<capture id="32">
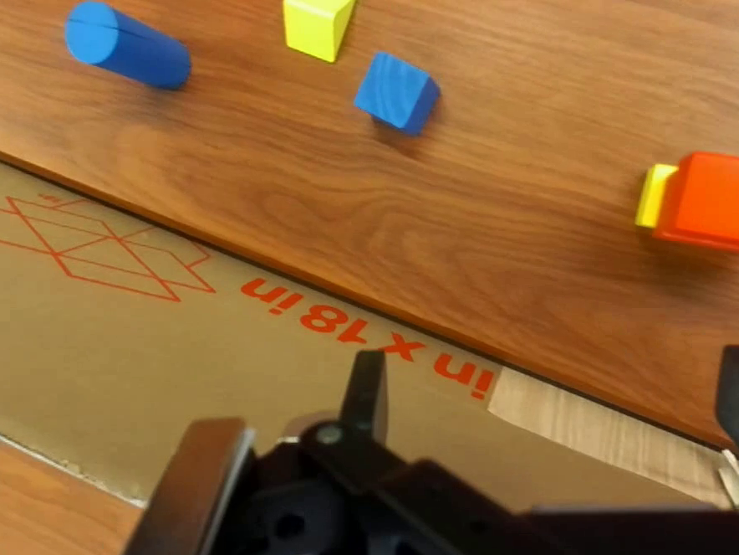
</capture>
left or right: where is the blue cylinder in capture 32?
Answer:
left
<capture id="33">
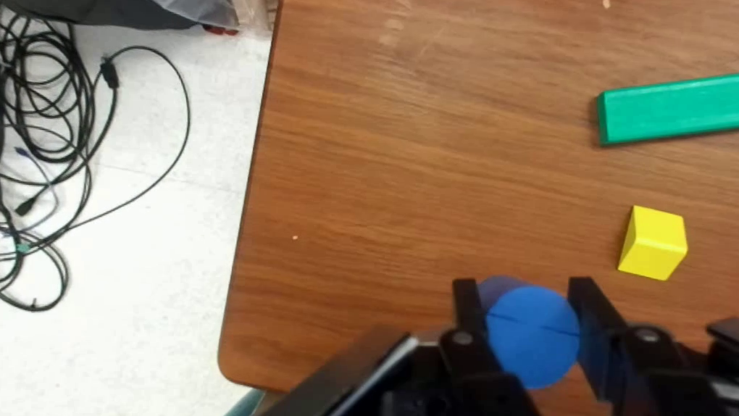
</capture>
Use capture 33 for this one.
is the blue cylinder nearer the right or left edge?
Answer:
right
